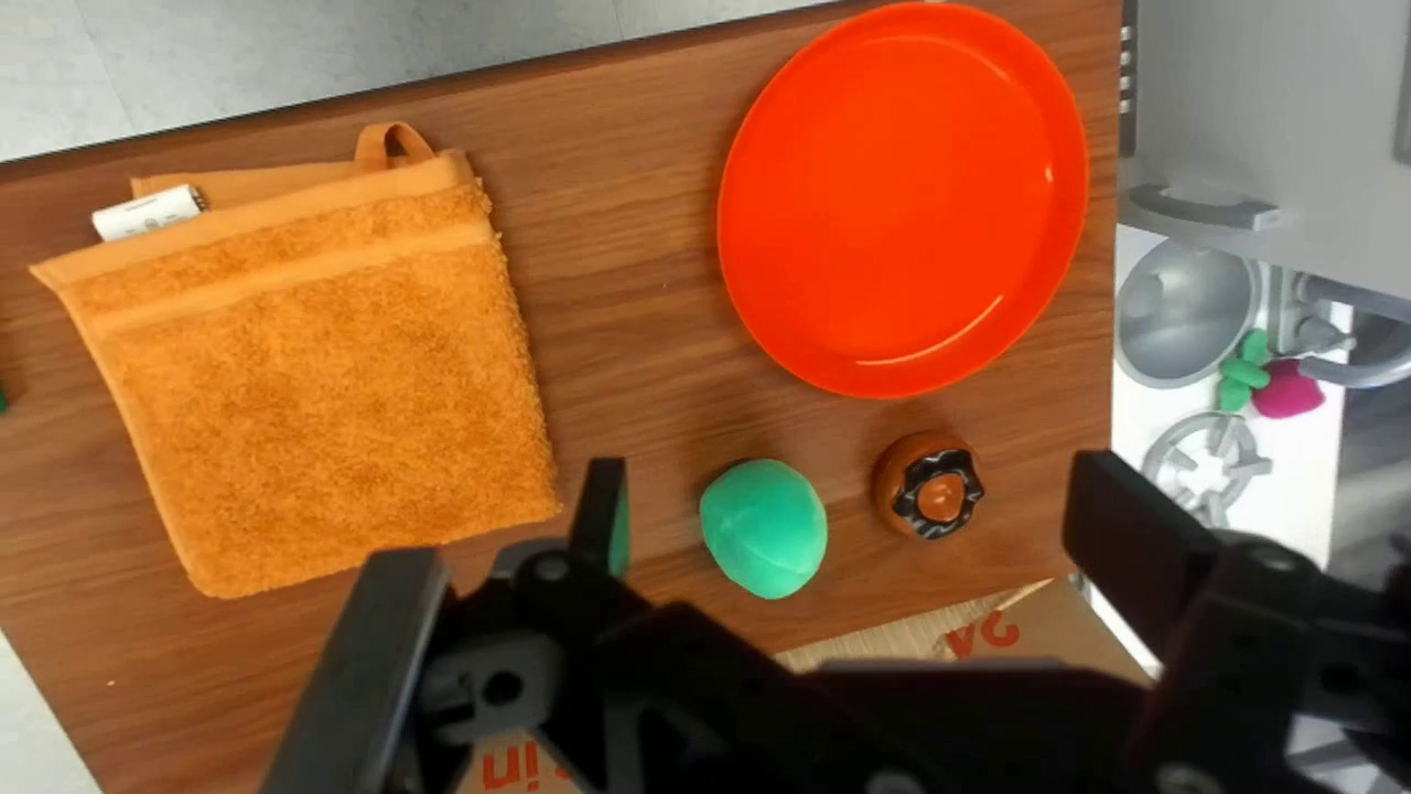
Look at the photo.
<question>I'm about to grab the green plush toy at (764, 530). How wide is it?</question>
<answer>~2.4 inches.</answer>
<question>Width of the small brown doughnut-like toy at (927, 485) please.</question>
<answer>~2.4 inches.</answer>
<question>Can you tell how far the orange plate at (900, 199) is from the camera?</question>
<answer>~15.7 inches.</answer>
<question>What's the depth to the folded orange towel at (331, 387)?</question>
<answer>~14.1 inches.</answer>
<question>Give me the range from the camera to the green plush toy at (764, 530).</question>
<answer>~15.5 inches.</answer>
